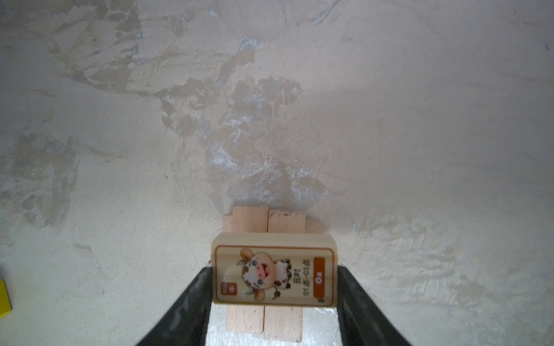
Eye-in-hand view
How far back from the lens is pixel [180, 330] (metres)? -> It's 0.060 metres away.
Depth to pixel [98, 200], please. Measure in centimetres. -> Pixel [98, 200] sits about 17.6 centimetres away.
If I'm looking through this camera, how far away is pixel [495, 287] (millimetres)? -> The camera is 140 millimetres from pixel [495, 287].
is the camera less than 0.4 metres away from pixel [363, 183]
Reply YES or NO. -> YES
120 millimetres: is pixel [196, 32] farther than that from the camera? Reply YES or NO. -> YES
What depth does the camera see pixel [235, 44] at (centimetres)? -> That's 18.0 centimetres.
